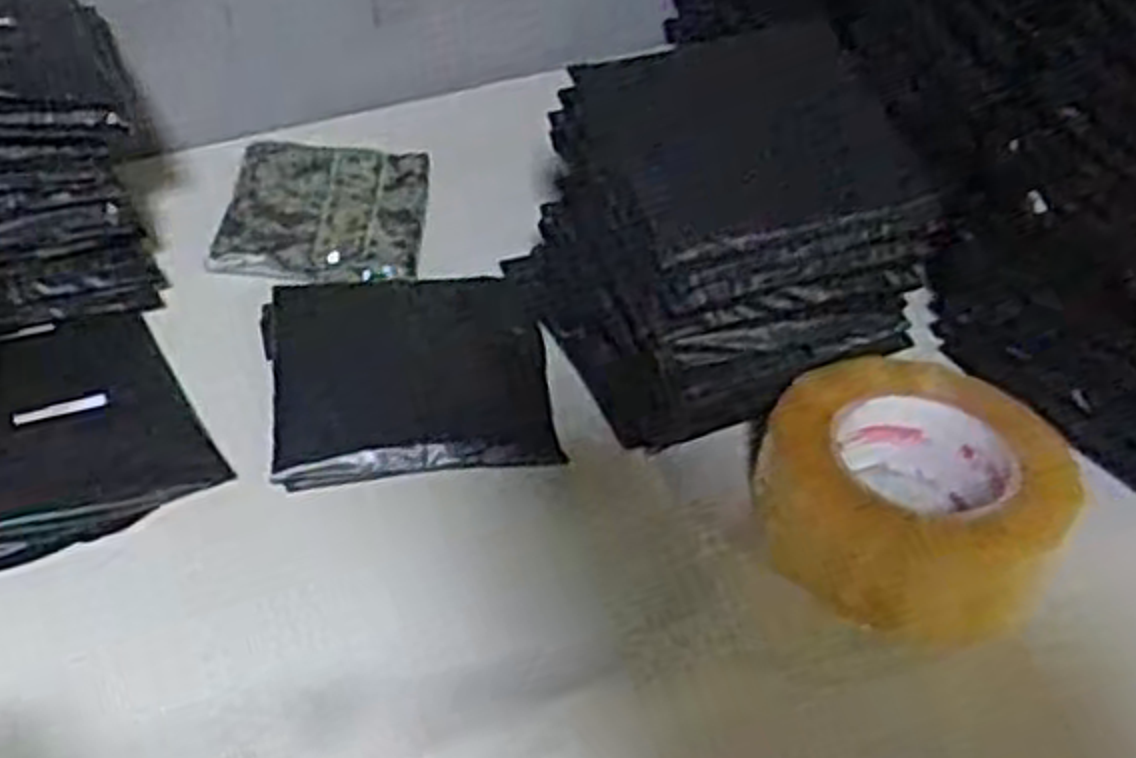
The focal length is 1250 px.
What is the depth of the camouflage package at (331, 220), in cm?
75.0
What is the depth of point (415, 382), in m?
0.64
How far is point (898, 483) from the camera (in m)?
0.55
